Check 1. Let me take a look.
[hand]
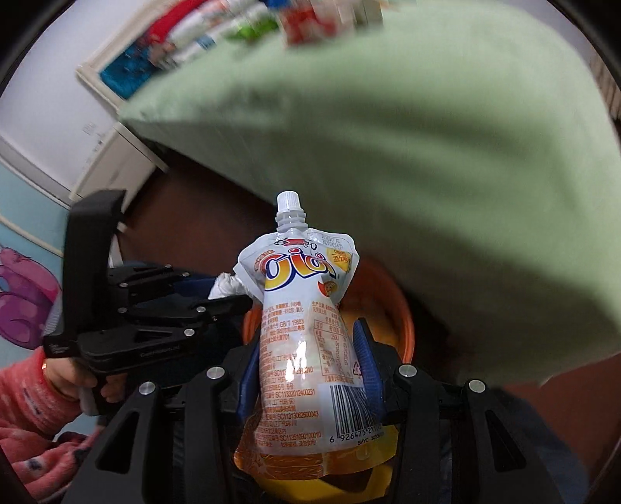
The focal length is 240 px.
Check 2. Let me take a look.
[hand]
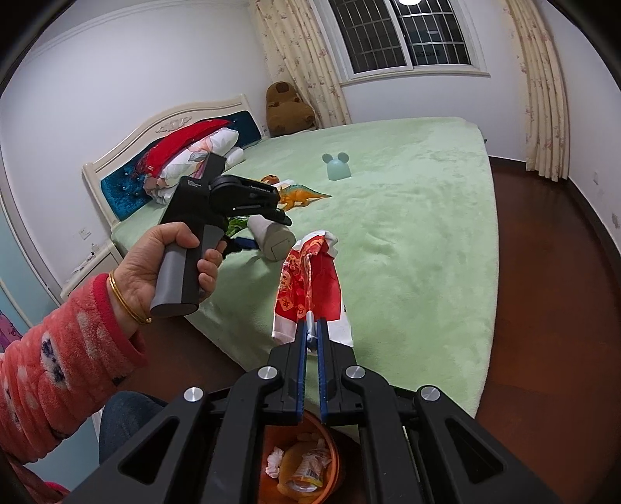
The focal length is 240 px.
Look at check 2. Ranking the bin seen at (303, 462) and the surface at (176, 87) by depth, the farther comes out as the surface at (176, 87).
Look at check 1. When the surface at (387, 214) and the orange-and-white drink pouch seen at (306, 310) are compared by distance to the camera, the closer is the orange-and-white drink pouch seen at (306, 310).
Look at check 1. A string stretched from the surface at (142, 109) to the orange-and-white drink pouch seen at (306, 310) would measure 89.1 cm.
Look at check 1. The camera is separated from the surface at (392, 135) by 12.5 cm.
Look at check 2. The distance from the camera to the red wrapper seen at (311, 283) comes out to 13.4 cm.
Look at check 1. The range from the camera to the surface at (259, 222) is 81.6 cm.
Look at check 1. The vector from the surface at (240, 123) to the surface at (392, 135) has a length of 18.4 cm.
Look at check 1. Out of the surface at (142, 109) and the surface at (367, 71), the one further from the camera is the surface at (142, 109).
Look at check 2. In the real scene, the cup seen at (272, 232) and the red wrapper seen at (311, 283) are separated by 19.7 cm, point to point.
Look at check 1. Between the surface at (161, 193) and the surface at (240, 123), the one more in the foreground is the surface at (240, 123).
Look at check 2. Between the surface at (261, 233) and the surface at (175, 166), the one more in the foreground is the surface at (261, 233).
